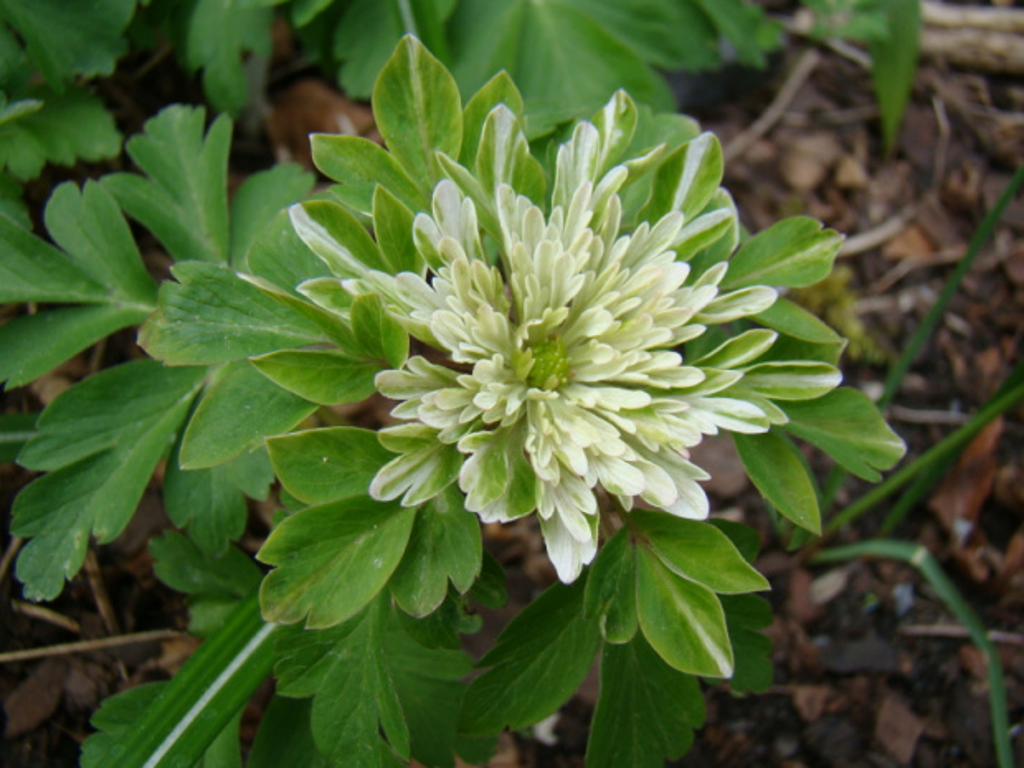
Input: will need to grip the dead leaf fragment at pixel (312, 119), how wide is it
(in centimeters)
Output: 1.3 cm
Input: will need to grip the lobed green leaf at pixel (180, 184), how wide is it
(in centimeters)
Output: 1.6 cm
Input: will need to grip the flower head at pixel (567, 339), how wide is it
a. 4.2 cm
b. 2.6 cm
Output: a
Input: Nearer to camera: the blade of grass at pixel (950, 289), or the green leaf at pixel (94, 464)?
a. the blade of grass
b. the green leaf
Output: b
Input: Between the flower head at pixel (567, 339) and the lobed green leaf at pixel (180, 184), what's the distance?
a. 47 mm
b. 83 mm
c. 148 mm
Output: a
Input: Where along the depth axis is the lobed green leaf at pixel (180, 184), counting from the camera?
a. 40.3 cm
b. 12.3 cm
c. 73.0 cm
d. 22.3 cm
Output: b
